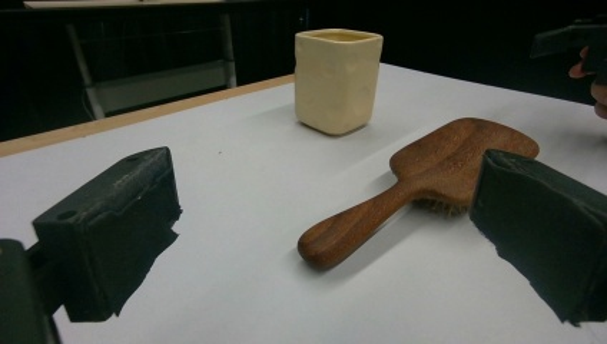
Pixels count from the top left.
| the spot at pixel <37, 194> depth value (meters) | 0.272 |
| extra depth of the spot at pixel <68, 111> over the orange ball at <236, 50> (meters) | No orange ball visible. |
| 3D dist the spot at pixel <40, 109> to the spot at pixel <5, 171> (meters) | 1.385 |
